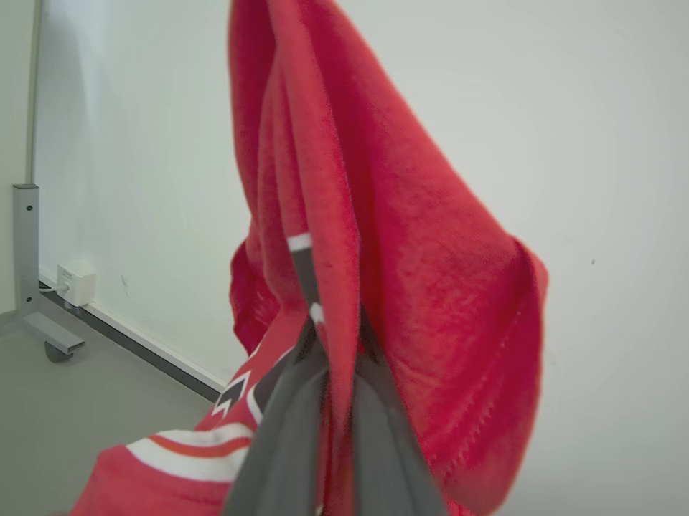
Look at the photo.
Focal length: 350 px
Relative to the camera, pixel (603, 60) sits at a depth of 0.454 m.
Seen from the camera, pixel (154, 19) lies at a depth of 0.693 m.
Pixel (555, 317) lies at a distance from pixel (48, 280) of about 1.191 m.
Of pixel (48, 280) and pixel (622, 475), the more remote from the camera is pixel (48, 280).
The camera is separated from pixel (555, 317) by 0.520 m.
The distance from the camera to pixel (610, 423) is 0.513 m.
